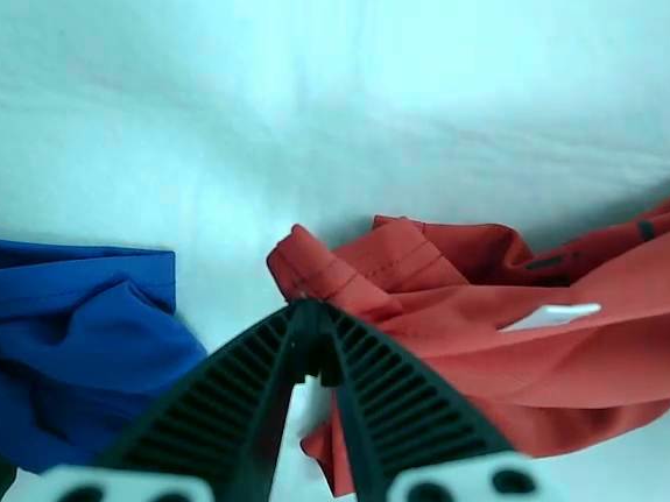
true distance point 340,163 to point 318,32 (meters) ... 0.04
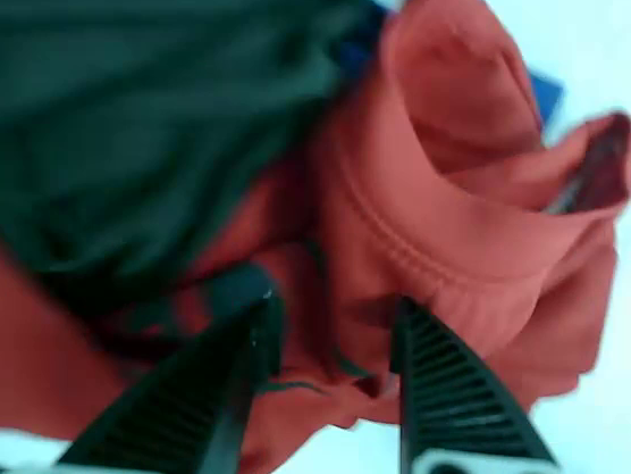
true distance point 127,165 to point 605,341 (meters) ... 0.19
